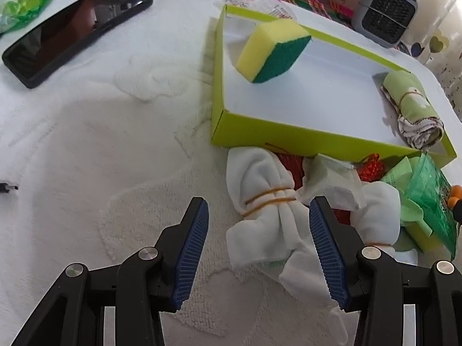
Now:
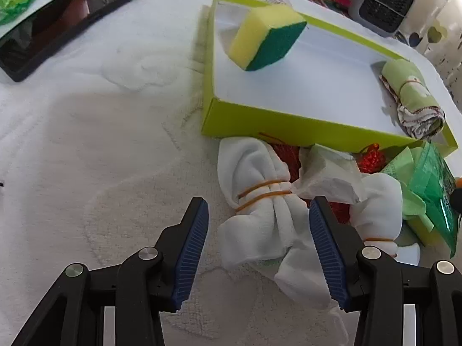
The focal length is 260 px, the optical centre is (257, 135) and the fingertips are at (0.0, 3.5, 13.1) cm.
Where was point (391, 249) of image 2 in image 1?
[390, 251]
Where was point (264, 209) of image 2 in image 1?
[269, 215]
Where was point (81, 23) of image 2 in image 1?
[94, 33]
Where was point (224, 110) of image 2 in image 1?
[232, 122]
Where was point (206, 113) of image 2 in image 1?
[215, 124]
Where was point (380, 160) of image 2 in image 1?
[380, 169]
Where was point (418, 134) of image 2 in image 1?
[417, 144]
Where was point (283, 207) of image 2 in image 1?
[287, 213]
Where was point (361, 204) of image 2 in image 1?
[361, 211]
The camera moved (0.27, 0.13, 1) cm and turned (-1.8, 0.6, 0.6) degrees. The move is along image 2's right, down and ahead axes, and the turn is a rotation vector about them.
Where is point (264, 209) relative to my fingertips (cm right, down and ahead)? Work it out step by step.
Match in image 1: (269, 215)
Lens distortion: small
Corrected for the turn = (269, 215) rotated by (1.8, -0.6, -0.6) degrees = (267, 206)
Disparity in x = 267 − 264 = 3 px, too small to triangulate
Depth ≈ 12.7 cm
Right of the camera = (x − centre x) × depth / focal length = (264 − 257) × 12.7 / 260 = 0.3 cm
Down from the camera = (y − centre y) × depth / focal length = (209 − 135) × 12.7 / 260 = 3.6 cm
Offset = (right, down, depth) − fingertips = (0.3, 3.6, 12.7) − (0.0, 3.5, 13.1) = (0.3, 0.1, -0.4) cm
Between the fingers? yes
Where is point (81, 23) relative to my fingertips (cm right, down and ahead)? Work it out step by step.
Match in image 1: (94, 33)
Lens distortion: too large to triangulate
Depth ≈ 17.3 cm
Right of the camera ≈ -15.3 cm
Down from the camera ≈ -9.8 cm
Offset = (right, down, depth) − fingertips = (-15.3, -9.8, 17.3) − (0.0, 3.5, 13.1) = (-15.3, -13.3, 4.2) cm
Between the fingers? no
